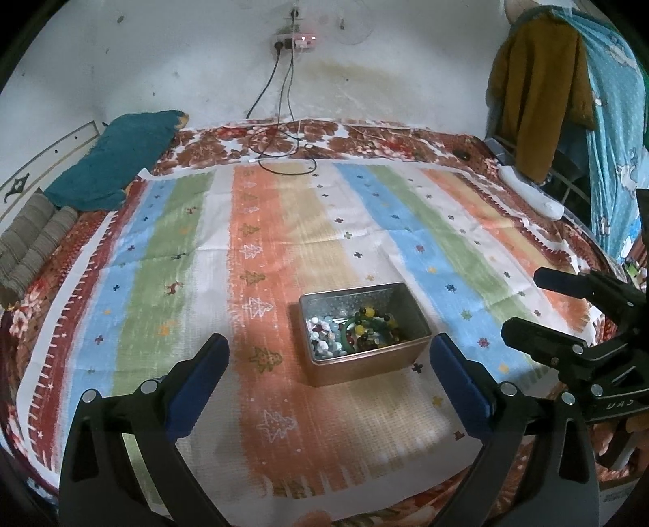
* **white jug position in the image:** White jug not visible
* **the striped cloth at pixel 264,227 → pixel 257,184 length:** 19.7 centimetres
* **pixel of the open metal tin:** 410,357
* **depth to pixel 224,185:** 59.7 centimetres
